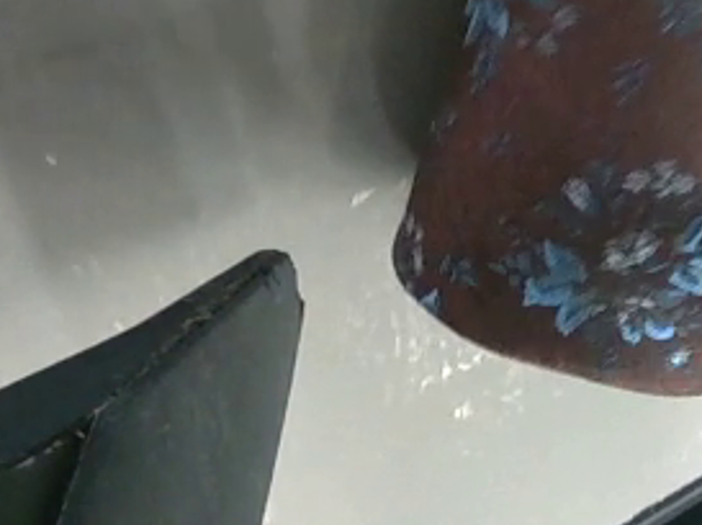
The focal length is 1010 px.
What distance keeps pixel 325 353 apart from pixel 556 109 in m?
0.081

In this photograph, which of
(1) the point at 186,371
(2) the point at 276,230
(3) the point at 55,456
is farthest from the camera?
(2) the point at 276,230

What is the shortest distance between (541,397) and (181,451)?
13.8 cm

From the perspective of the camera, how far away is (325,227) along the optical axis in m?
0.176

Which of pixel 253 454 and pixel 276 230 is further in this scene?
pixel 276 230

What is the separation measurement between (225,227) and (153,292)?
15mm

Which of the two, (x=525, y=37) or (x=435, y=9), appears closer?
(x=525, y=37)

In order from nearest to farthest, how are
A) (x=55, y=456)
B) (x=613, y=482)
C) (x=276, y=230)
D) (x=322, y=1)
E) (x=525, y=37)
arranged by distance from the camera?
(x=55, y=456)
(x=525, y=37)
(x=322, y=1)
(x=276, y=230)
(x=613, y=482)

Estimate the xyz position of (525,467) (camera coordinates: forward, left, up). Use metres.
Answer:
(0.245, -0.042, -0.049)

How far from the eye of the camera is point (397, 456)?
0.724 feet

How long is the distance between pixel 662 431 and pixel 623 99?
162mm

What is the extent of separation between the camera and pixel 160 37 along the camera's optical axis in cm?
14.4

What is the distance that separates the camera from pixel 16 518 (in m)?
0.078

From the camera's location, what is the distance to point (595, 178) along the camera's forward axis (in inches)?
5.09

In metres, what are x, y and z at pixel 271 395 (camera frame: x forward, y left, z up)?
(0.141, 0.010, -0.017)

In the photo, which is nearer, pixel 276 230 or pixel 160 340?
pixel 160 340

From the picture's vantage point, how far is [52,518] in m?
0.083

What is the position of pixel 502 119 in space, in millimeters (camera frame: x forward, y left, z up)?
(134, -20, 19)

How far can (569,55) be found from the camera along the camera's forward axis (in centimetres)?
12.6

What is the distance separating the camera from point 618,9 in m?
0.121

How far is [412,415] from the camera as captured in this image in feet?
0.707

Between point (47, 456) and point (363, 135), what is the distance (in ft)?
0.314

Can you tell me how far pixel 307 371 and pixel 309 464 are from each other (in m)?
0.025
